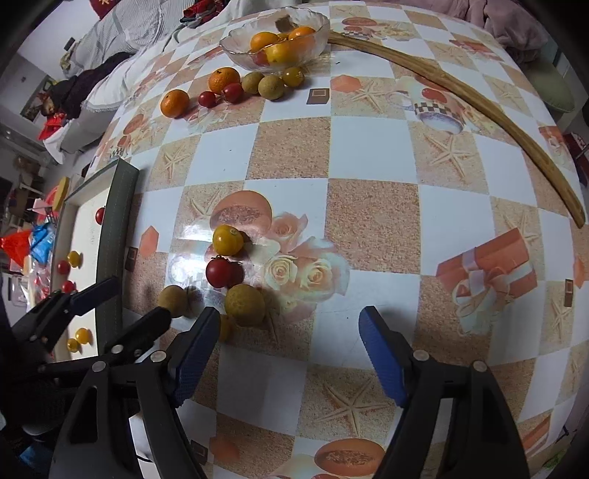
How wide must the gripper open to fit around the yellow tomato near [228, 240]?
Approx. 0.022 metres
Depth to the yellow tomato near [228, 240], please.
Approx. 0.149 metres
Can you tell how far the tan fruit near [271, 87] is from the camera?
Approx. 0.170 metres
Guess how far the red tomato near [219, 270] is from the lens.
Approx. 0.148 metres
